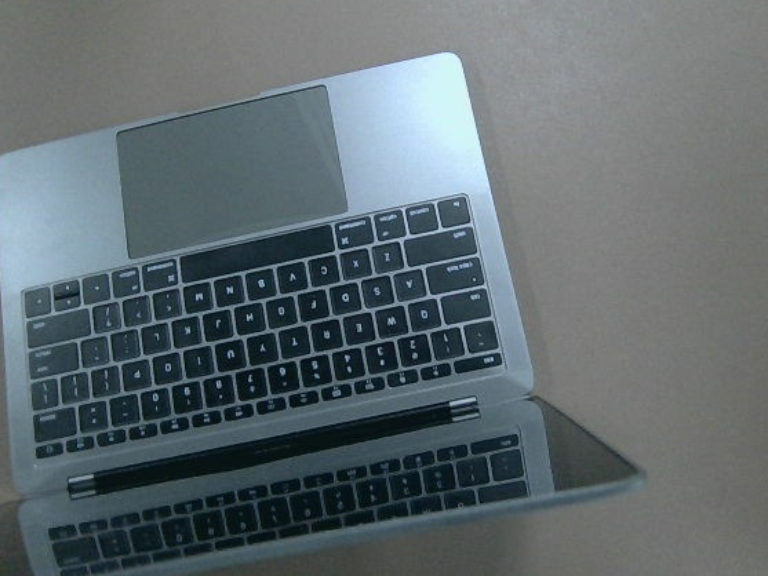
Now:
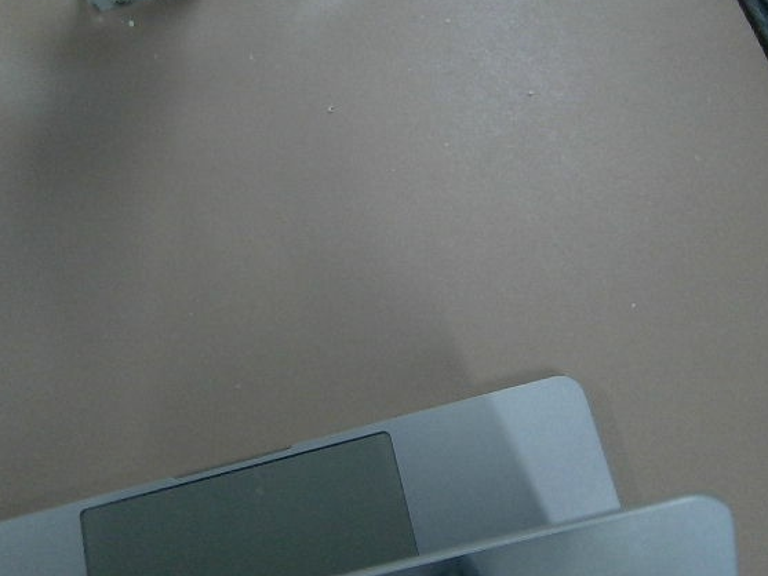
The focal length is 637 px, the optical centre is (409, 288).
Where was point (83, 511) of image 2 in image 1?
[118, 133]
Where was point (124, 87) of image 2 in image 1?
out of view
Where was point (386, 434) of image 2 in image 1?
[323, 86]
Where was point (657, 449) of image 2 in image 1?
[511, 105]
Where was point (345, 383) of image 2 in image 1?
[300, 61]
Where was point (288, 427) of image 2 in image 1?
[259, 89]
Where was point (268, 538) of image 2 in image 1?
[240, 149]
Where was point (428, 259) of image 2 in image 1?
out of view
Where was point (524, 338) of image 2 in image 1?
[427, 33]
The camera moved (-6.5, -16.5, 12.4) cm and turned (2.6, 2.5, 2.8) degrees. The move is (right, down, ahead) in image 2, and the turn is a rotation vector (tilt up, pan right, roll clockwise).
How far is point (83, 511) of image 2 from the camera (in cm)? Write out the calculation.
Same point in image 1: (118, 133)
Lens distortion: small
Corrected for the turn = (118, 133) rotated by (-2.6, -2.5, -2.8) degrees = (80, 176)
Disparity in y = 176 - 511 = -335 px
Pixels from centre = 176 - 288 = -112 px
Depth = (focal length * move down - pixels from centre * move ahead) / disparity = (637 * (-16.5) - (-112) * 12.4) / (-335) = (-10510.5 - (-1388.8)) / (-335) = -9121.7 / (-335) = 27.2 cm
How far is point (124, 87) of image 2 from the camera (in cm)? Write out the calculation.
Same point in image 1: out of view, so can't triangulate
Estimated depth ~ 32.9 cm
